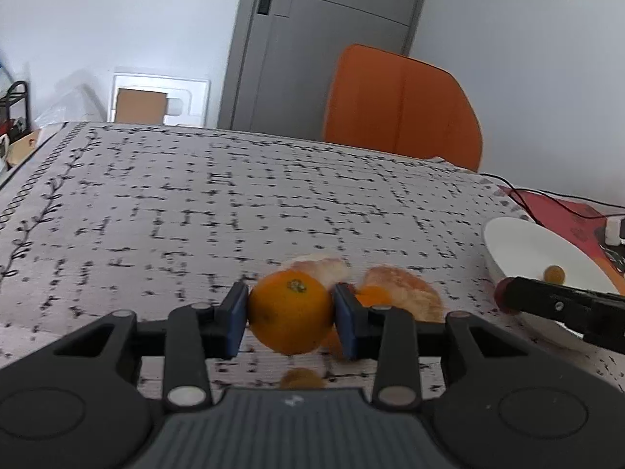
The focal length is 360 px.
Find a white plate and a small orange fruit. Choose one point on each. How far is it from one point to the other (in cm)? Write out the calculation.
White plate: pixel (517, 246), depth ≈ 35.3 cm
Small orange fruit: pixel (289, 307), depth ≈ 12.6 cm
Difference across the image ≈ 25.9 cm
Depth difference = 35.3 - 12.6 = 22.7 cm
Total distance = √(difference across the image² + depth difference²) = √(25.9² + 22.7²) = 34.4 cm
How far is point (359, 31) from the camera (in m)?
1.587
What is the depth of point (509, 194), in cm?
53.6
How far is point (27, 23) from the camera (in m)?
1.193
